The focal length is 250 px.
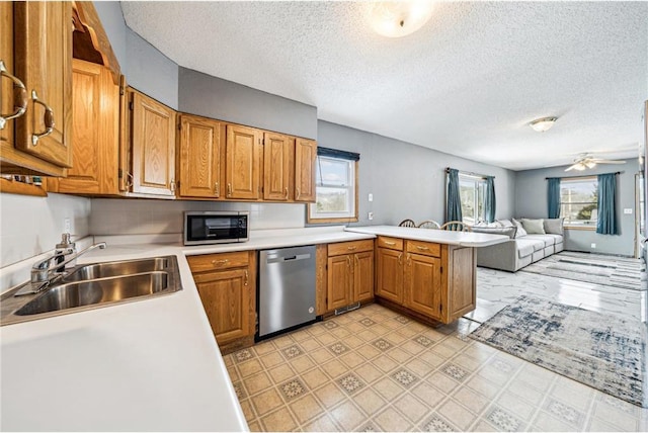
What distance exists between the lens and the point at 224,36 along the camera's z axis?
185 centimetres

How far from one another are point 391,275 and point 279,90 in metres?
2.36

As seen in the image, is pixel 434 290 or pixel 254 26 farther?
pixel 434 290

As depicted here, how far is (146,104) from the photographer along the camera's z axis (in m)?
1.84

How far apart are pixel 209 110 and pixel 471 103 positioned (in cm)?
285

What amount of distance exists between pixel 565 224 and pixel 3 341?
31.5 feet

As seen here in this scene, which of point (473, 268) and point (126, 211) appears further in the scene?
point (473, 268)

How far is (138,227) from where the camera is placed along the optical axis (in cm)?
223

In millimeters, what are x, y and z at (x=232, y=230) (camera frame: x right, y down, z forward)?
(-844, 126, 2332)

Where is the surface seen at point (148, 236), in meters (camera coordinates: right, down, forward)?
(-1.57, 0.18, 2.27)

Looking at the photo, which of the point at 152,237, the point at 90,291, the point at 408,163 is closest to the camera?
the point at 90,291

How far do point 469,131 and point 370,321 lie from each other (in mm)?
3261

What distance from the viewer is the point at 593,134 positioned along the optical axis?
155 inches

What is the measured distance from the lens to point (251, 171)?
2.47 m

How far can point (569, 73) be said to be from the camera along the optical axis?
2.26m

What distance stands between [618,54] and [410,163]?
2.82 metres

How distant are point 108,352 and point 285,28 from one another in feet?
6.60

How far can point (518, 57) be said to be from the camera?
2.04 meters

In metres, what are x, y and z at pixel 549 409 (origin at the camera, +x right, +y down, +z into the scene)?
(1.38, 1.18, 1.55)

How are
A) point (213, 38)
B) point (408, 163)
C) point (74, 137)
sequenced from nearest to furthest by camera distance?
1. point (74, 137)
2. point (213, 38)
3. point (408, 163)

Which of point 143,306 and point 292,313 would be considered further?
point 292,313

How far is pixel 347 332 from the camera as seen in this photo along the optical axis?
2.46 metres

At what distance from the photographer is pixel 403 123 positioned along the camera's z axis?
364 cm
